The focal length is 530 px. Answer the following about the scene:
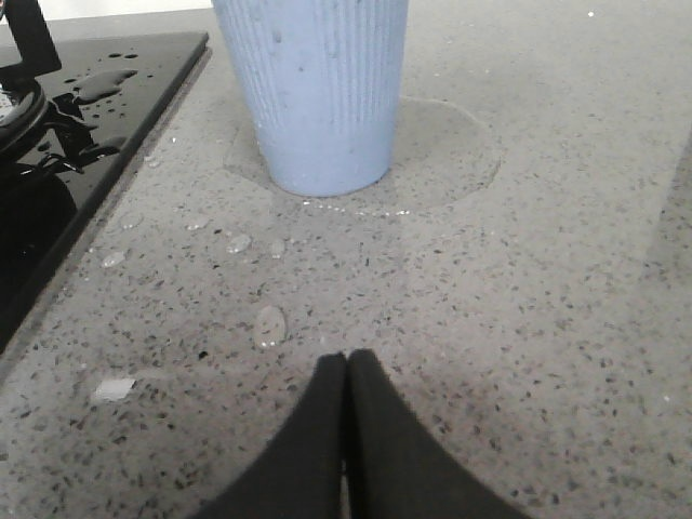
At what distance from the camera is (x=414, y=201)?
0.22 metres

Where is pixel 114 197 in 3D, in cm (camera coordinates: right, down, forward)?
(-10.6, -2.3, 24.0)

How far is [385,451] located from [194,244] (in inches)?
5.93

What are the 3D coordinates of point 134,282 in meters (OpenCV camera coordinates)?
(-0.078, 0.012, 0.192)

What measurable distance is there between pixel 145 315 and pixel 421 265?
3.79 inches

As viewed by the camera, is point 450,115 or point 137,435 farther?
point 450,115

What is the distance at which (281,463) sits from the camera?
7.3 centimetres

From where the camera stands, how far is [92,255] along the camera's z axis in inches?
8.10

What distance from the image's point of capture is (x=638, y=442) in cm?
13.2

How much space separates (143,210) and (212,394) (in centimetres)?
11.1

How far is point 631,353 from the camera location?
154 millimetres

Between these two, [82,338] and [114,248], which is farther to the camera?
[114,248]

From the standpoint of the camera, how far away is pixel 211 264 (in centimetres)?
19.7

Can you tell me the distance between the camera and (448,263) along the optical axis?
0.19 meters

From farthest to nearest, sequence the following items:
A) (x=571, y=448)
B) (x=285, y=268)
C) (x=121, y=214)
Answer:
(x=121, y=214) > (x=285, y=268) > (x=571, y=448)

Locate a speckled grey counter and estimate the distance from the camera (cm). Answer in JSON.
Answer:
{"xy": [518, 325], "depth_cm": 16.5}

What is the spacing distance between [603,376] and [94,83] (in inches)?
13.04

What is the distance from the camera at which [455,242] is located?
7.86 inches
